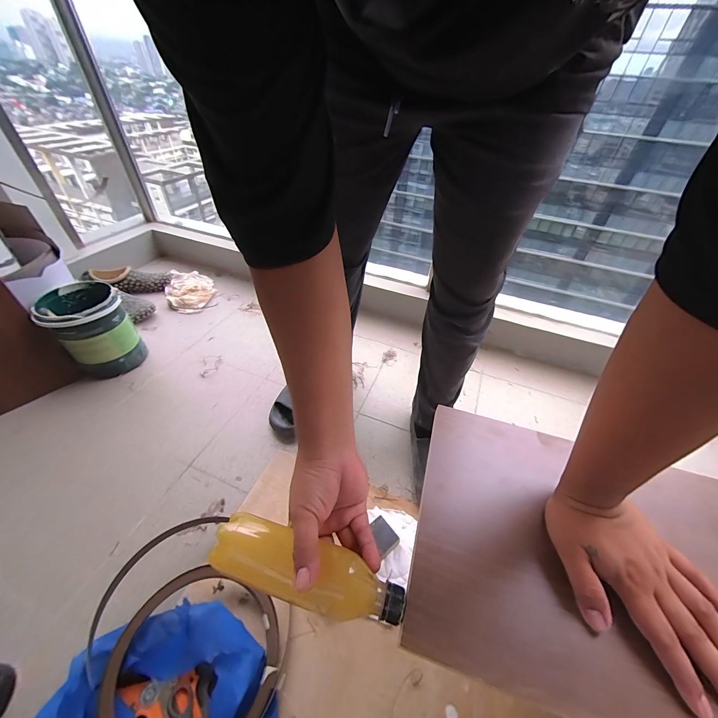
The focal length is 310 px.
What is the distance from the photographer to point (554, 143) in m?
0.389

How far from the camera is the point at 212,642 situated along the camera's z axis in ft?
1.483

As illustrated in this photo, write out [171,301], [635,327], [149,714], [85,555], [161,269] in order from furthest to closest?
1. [161,269]
2. [171,301]
3. [85,555]
4. [149,714]
5. [635,327]

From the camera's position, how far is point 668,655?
246 mm

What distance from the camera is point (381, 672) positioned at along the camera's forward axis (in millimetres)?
478

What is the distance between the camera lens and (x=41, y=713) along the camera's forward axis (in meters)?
0.394

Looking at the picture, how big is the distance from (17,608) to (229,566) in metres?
0.552

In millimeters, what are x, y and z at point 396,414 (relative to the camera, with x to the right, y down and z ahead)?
(105, 154, 842)

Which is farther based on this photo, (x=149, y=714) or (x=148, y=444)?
(x=148, y=444)

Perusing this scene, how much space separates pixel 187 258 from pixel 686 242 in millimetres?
1439

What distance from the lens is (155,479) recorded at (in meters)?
0.678

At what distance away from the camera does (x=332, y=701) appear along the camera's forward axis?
454 millimetres

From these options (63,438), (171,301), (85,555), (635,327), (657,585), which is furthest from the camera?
(171,301)

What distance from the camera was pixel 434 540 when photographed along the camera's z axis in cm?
31.7

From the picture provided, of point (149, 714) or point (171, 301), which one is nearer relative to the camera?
point (149, 714)

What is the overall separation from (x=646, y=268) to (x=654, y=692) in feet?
2.761

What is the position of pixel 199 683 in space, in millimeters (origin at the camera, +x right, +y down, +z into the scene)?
(-229, 468, 441)

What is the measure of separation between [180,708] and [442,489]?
473 millimetres

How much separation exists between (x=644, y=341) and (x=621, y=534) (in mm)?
200

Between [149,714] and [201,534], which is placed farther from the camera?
[201,534]

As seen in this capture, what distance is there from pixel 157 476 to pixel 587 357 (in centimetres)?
123.9

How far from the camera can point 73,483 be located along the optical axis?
665 millimetres

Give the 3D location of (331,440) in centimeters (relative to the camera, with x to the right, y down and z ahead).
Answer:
(-2.8, 8.6, 32.1)
